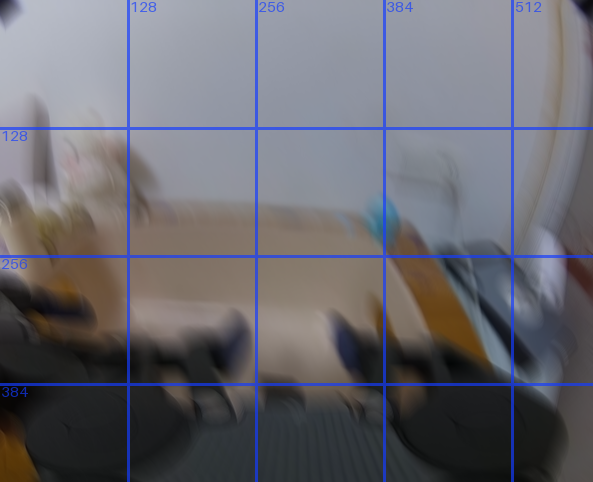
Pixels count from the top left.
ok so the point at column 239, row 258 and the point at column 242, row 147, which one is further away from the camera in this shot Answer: the point at column 242, row 147
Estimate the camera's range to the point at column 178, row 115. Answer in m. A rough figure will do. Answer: 0.43 meters
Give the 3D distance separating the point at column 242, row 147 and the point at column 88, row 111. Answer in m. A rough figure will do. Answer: 0.36 meters
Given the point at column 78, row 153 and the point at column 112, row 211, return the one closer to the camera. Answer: the point at column 78, row 153
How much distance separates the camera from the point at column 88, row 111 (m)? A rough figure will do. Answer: 0.40 meters
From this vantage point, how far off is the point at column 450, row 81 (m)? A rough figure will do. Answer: 0.37 meters
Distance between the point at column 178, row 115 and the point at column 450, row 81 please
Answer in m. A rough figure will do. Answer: 0.51 meters
